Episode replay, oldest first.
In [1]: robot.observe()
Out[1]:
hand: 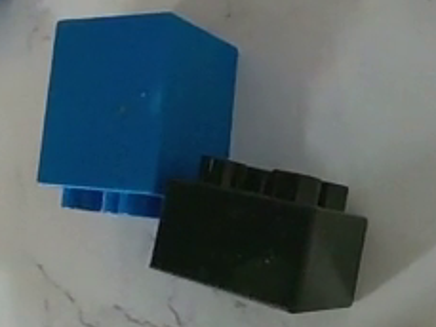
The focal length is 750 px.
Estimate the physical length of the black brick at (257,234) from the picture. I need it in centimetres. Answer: about 4.2 centimetres
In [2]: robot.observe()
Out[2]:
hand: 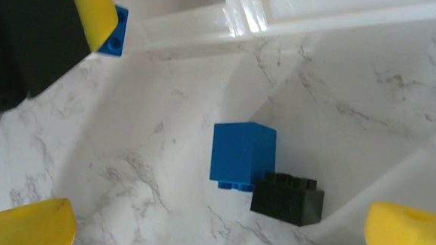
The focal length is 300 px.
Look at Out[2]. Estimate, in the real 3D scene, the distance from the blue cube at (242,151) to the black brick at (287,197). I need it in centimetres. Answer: about 3.9 centimetres
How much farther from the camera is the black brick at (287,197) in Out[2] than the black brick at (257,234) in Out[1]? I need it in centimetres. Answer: 2.3 centimetres
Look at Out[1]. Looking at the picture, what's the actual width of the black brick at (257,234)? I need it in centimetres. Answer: about 2.5 centimetres
